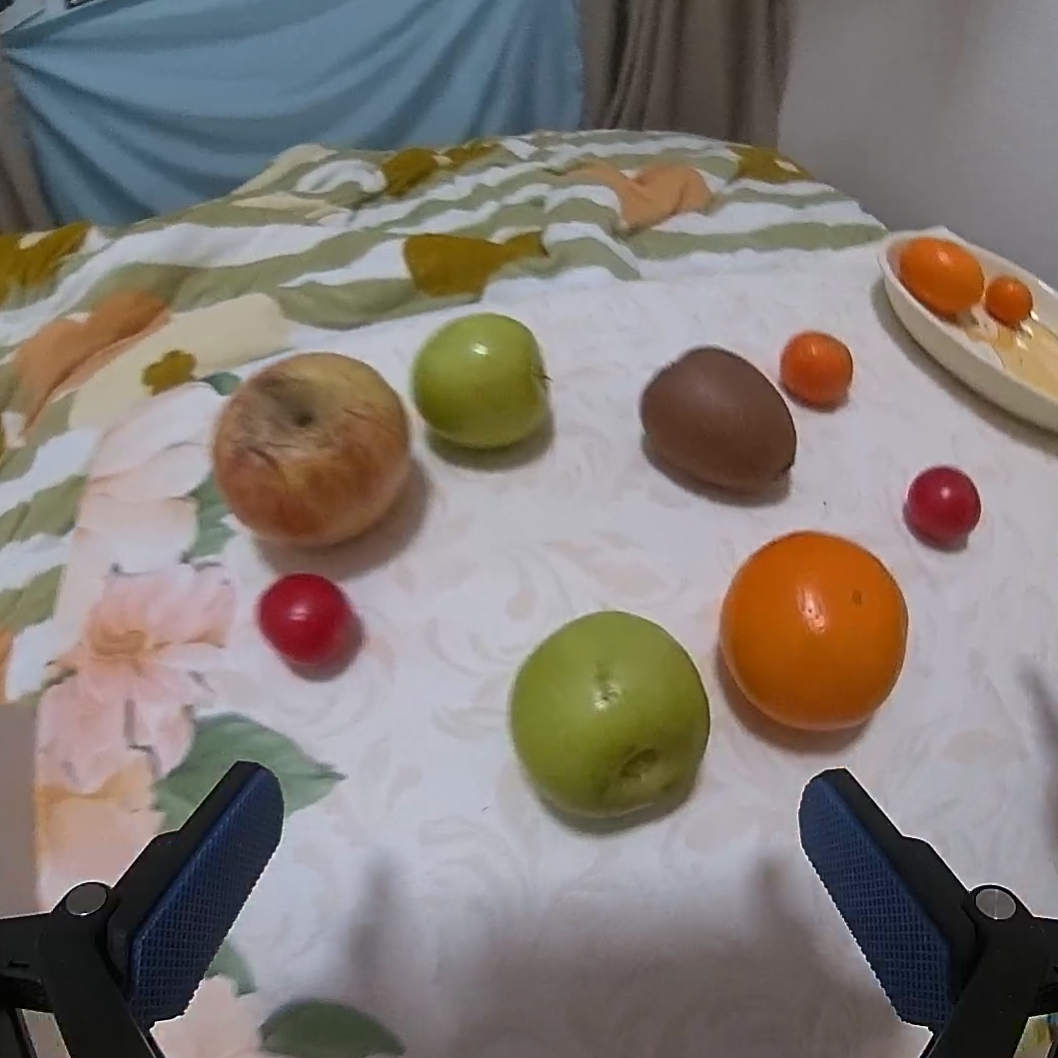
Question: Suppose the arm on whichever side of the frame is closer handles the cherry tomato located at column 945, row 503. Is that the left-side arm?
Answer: No

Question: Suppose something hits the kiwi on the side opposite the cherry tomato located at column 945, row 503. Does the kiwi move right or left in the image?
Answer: Right

